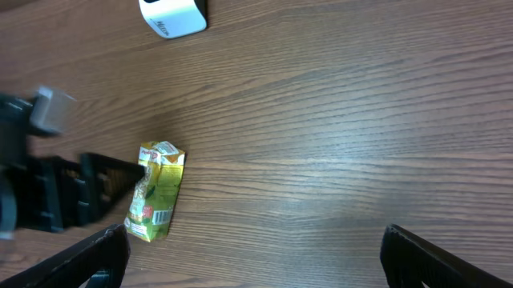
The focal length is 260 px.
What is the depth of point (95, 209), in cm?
23.5
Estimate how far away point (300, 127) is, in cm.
34.6
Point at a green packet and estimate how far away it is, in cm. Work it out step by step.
Position in the image: (161, 158)
Opposite edges: (144, 240), (165, 142)
Size in pixels = √((165 - 144)² + (240 - 142)²) = 100 px
Real size ≈ 13.8 cm
Depth = focal length · real size / size in pixels = 260 · 13.8 / 100 = 35.9 cm
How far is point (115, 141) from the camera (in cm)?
44.5
